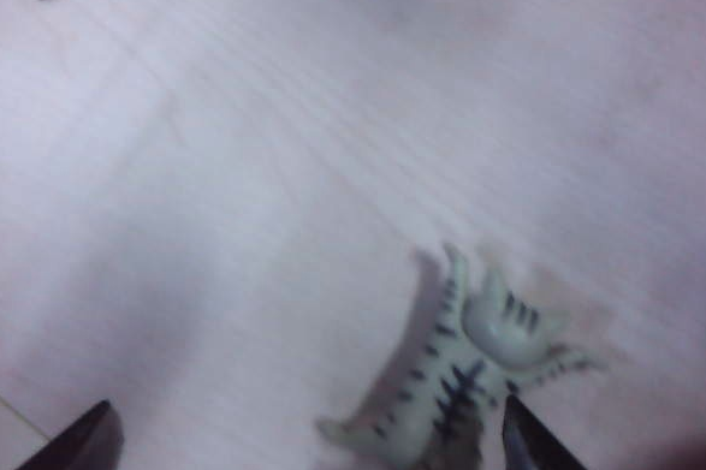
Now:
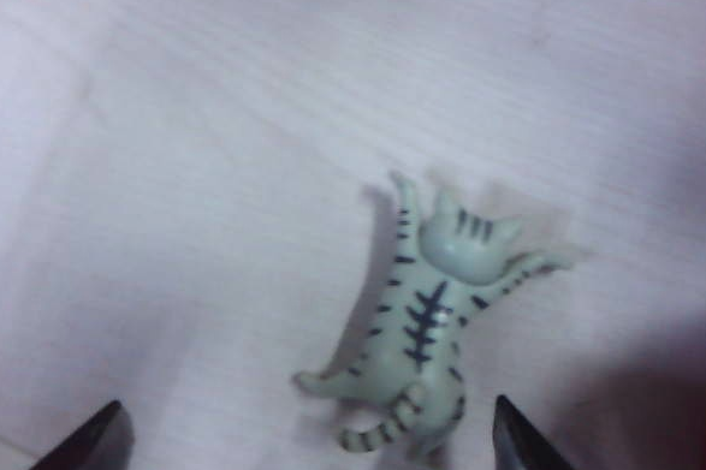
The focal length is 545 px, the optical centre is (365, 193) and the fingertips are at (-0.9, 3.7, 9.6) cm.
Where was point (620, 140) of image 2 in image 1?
[674, 252]
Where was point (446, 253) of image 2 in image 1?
[488, 333]
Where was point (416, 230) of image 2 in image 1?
[461, 304]
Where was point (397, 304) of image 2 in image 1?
[431, 373]
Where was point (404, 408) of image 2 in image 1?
out of view
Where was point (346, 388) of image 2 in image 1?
[369, 446]
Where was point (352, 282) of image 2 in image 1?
[388, 338]
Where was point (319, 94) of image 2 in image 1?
[386, 154]
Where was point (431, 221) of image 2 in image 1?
[477, 299]
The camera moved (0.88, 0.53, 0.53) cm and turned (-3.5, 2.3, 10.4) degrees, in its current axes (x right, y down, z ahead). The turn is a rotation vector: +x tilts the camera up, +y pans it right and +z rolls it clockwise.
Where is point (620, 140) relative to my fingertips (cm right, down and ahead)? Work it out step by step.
Same point in image 1: (674, 252)
Lens distortion: small
Without the rotation = (674, 252) rotated by (3.5, -2.3, -10.4) degrees = (648, 164)
Shift in x = 648 − 620 = 28 px
Pixels from centre = 648 − 365 = 283 px
Depth = (focal length × move right − pixels from centre × move ahead) / shift = (545 × 0.88 − 283 × 0.53) / 28 = (479.6 − 149.99) / 28 = 329.61 / 28 = 11.8 cm
Right of the camera = (x − centre x) × depth / focal length = (620 − 365) × 11.8 / 545 = 5.5 cm
Down from the camera = (y − centre y) × depth / focal length = (140 − 193) × 11.8 / 545 = -1.1 cm
From the fingertips = (right, down, depth) − fingertips = (5.5, -1.1, 11.8) − (-0.9, 3.7, 9.6) = (6.4, -4.8, 2.2) cm
Would the fingertips close on that exact spot? no
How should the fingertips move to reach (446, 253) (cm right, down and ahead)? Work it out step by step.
Same point in image 1: (488, 333)
Lens distortion: small
Without the rotation = (488, 333) rotated by (3.5, -2.3, -10.4) degrees = (484, 275)
Shift in x = 484 − 446 = 38 px
Pixels from centre = 484 − 365 = 119 px
Depth = (focal length × move right − pixels from centre × move ahead) / shift = (545 × 0.88 − 119 × 0.53) / 38 = (479.6 − 63.07) / 38 = 416.53 / 38 = 11.0 cm
Right of the camera = (x − centre x) × depth / focal length = (446 − 365) × 11.0 / 545 = 1.6 cm
Down from the camera = (y − centre y) × depth / focal length = (253 − 193) × 11.0 / 545 = 1.2 cm
From the fingertips = (right, down, depth) − fingertips = (1.6, 1.2, 11.0) − (-0.9, 3.7, 9.6) = (2.5, -2.5, 1.4) cm
Would the fingertips close on that exact spot? no
